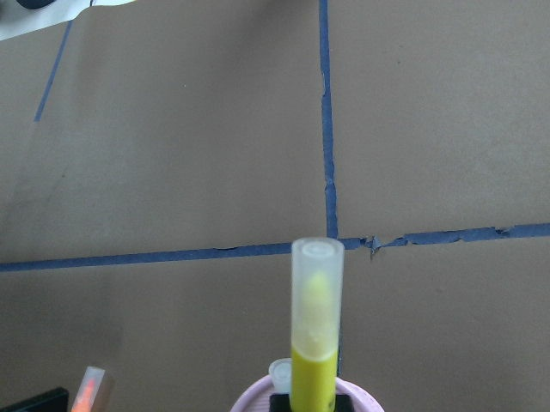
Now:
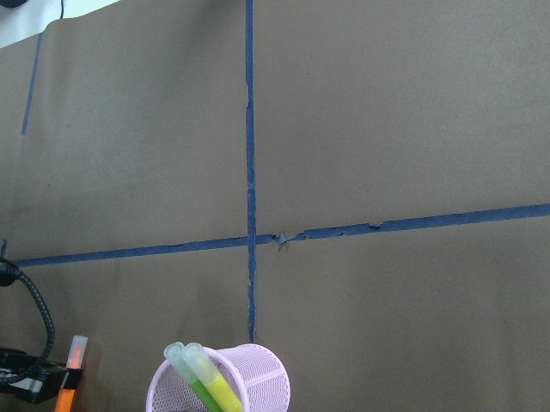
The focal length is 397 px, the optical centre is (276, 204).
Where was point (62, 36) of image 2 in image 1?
[96, 23]
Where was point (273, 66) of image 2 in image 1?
[355, 54]
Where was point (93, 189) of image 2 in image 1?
[120, 181]
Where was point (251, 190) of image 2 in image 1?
[330, 186]
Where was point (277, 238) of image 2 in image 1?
[367, 242]
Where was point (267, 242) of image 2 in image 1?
[354, 247]
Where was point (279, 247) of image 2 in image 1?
[371, 254]
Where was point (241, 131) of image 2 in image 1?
[315, 121]
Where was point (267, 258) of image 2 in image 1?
[355, 268]
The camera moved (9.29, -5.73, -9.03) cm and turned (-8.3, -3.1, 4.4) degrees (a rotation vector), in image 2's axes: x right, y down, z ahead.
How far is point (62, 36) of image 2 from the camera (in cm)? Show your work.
Match in image 1: (96, 23)
Lens distortion: small
With the camera's turn undone = (96, 23) rotated by (8.3, 3.1, -4.4) degrees = (92, -31)
Disparity in y = -31 − 36 = -67 px
Pixels from centre = -31 − 204 = -235 px
Depth = (focal length × move down − pixels from centre × move ahead) ÷ disparity = (397 × (-5.73) − (-235) × (-9.03)) ÷ (-67) = (-2274.81 − 2122.05) ÷ (-67) = -4396.86 ÷ (-67) = 65.6 cm
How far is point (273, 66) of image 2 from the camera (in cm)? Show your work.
Match in image 1: (355, 54)
Lens distortion: small
With the camera's turn undone = (355, 54) rotated by (8.3, 3.1, -4.4) degrees = (369, -26)
Disparity in x = 369 − 273 = 96 px
Pixels from centre = 369 − 276 = 93 px
Depth = (focal length × move right − pixels from centre × move ahead) ÷ disparity = (397 × 9.29 − 93 × (-9.03)) ÷ 96 = (3688.13 − (-839.79)) ÷ 96 = 4527.92 ÷ 96 = 47.2 cm
